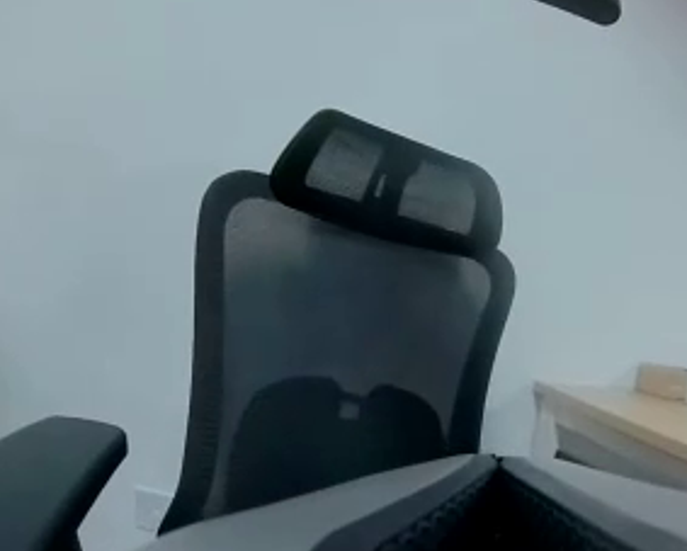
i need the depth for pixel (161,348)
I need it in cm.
59.5cm
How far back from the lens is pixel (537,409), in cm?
61.1cm
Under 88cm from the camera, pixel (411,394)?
yes
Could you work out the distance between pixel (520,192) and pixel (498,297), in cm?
21.2cm
